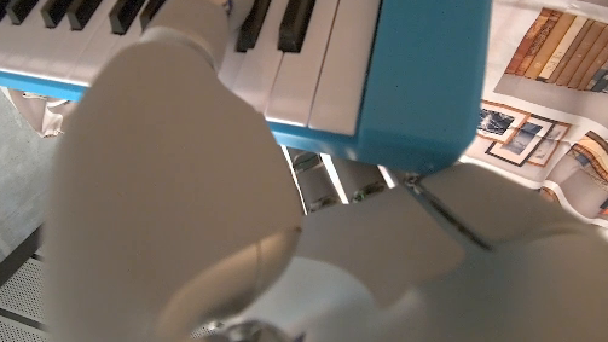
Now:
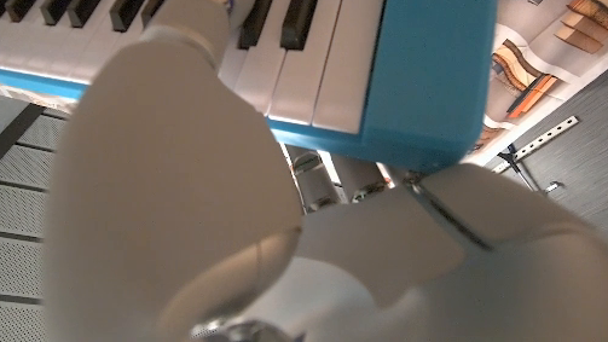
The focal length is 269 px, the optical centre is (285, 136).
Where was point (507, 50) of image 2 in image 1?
[591, 141]
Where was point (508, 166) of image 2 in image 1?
hidden
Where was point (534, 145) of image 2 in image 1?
out of view
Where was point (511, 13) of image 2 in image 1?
[593, 106]
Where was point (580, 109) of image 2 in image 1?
out of view
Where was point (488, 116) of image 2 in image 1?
[576, 210]
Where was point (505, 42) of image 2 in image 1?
[589, 133]
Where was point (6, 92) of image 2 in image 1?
hidden
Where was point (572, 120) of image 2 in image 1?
out of view
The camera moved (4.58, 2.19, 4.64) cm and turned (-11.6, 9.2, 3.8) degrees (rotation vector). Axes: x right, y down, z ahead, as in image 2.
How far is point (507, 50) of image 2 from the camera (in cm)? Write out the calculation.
Match in image 1: (591, 141)
Lens distortion: small, but non-square pixels can throw off triangulation
Estimated depth ≈ 55.7 cm
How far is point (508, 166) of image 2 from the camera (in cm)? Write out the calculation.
Match in image 1: hidden, so can't triangulate
Estimated depth ≈ 158.5 cm
